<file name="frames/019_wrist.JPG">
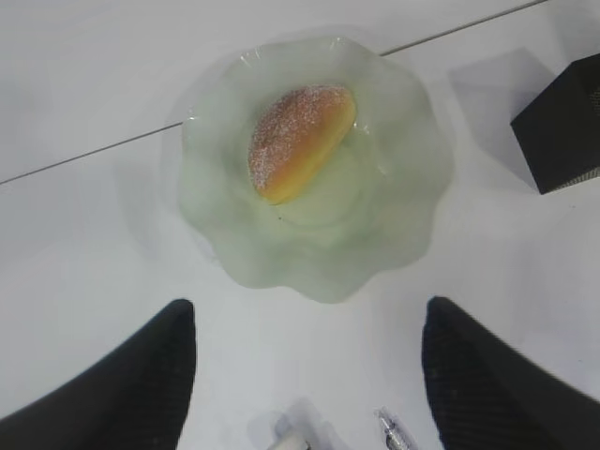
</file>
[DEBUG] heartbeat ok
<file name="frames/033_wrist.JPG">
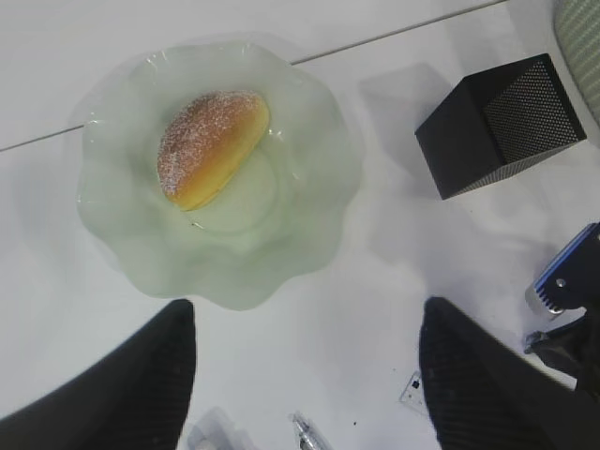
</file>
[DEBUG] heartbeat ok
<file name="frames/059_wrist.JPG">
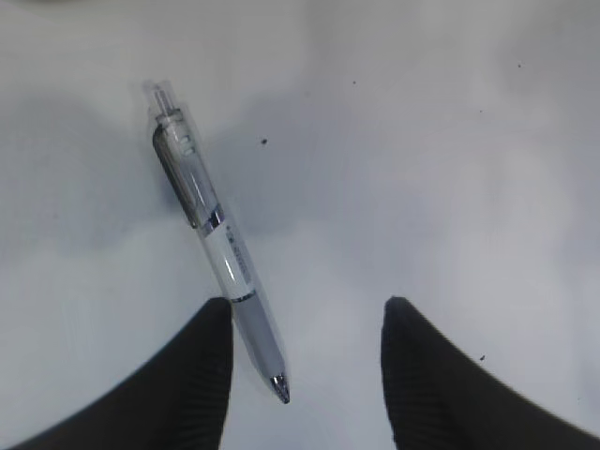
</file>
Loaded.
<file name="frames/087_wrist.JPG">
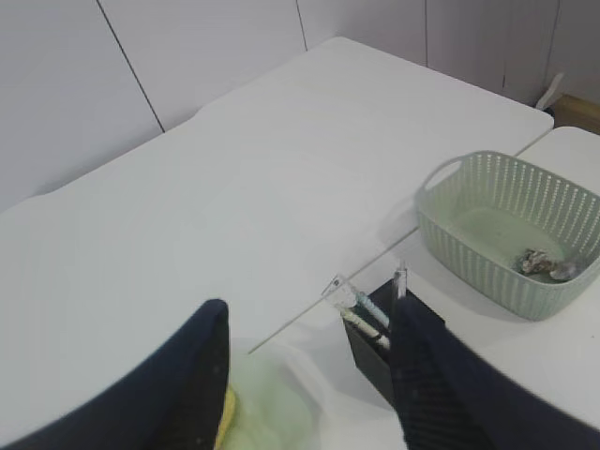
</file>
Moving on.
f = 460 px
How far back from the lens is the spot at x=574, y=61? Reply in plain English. About 159.9 cm from the camera.
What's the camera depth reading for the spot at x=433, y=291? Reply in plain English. Roughly 58.7 cm from the viewpoint.
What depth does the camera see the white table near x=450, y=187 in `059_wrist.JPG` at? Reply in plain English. 24.4 cm.
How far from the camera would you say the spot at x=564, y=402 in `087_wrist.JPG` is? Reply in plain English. About 46.5 cm from the camera.
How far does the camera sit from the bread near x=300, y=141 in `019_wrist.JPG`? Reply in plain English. Looks like 36.1 cm.
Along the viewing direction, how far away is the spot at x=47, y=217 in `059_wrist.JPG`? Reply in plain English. 18.0 cm or so.
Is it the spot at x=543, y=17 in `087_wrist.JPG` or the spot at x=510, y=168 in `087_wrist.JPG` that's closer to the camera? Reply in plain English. Closer: the spot at x=510, y=168 in `087_wrist.JPG`
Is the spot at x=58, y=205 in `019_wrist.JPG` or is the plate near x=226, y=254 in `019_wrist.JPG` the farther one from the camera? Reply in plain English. Probably the spot at x=58, y=205 in `019_wrist.JPG`.
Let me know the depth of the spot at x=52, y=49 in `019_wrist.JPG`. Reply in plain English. 45.9 cm from the camera.
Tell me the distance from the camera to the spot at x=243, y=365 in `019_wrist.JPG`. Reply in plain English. Depth: 39.2 cm.
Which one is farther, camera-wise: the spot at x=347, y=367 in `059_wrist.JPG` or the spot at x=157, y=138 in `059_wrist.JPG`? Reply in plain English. That's the spot at x=347, y=367 in `059_wrist.JPG`.
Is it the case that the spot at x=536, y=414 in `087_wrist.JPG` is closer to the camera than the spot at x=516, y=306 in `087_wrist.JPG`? Yes
